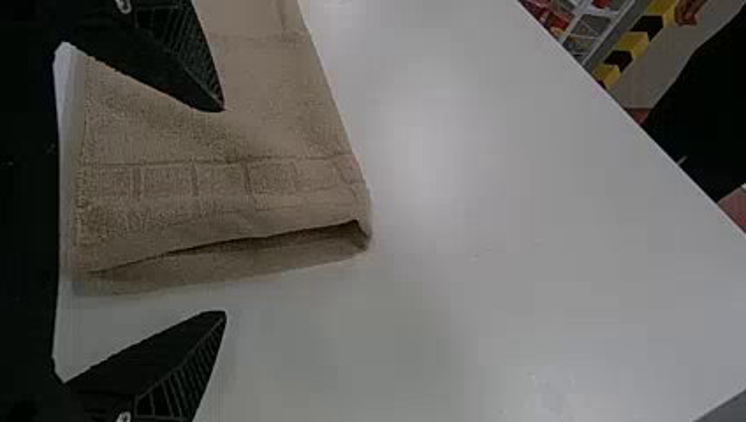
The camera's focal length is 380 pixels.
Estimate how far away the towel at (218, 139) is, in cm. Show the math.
Real size ≈ 16.6 cm
Endpoints: (78, 158), (342, 123)
Size in the image = √((342 − 78)² + (158 − 123)²) = 266 px
Depth = focal length × real size ÷ size in the image = 380 × 16.6 ÷ 266 = 23.7 cm
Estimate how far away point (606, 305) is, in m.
0.27
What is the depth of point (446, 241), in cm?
26.6
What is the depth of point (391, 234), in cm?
25.5
